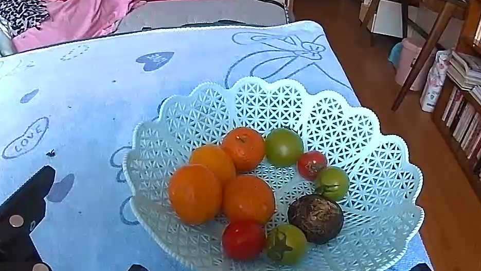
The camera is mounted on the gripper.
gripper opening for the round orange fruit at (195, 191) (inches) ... 1.4
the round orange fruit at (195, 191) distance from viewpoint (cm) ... 20.4
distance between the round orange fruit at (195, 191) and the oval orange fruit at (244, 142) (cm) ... 7.0
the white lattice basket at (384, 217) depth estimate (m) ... 0.225
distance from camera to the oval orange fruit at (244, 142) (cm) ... 25.6
